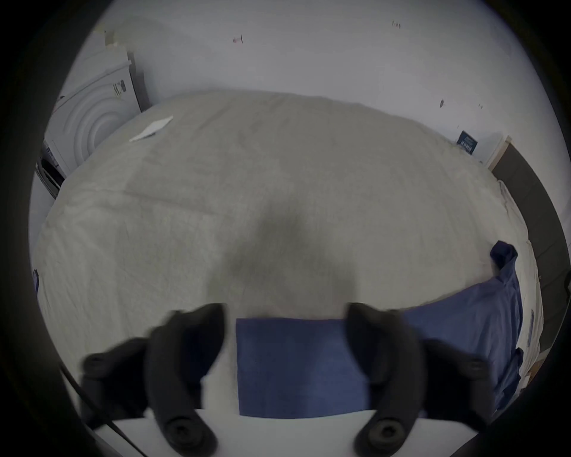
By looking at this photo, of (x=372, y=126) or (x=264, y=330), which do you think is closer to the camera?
(x=264, y=330)

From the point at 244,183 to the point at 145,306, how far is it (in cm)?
18.8

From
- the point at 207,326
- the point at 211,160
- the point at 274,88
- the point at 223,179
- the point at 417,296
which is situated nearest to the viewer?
the point at 207,326

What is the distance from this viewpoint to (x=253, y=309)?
13.4cm

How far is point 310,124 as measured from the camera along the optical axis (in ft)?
1.103

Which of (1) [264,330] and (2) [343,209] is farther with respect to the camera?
(2) [343,209]

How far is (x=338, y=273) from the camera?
0.511 ft

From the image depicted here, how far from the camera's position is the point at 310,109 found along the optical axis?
409mm

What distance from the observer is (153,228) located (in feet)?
0.542

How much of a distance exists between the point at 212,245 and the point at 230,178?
3.92 inches

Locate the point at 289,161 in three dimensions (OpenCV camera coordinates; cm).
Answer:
(0.5, -10.2, 24.2)

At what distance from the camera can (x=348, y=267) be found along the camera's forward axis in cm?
15.9

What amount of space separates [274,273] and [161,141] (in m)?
0.379

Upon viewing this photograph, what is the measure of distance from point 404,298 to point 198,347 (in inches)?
7.45

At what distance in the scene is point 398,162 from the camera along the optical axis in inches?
11.16

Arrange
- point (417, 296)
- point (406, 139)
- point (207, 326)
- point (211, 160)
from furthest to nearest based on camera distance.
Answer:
point (406, 139) → point (211, 160) → point (417, 296) → point (207, 326)

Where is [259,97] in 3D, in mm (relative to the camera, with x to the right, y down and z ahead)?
(-91, -449, 459)

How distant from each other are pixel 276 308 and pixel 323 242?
0.265ft

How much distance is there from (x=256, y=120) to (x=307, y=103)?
0.243 m

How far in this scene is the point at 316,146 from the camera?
275mm

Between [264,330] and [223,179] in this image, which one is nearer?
[264,330]

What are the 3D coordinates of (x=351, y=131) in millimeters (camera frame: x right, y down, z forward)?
(154, -229, 337)

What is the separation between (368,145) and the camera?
1.005 feet
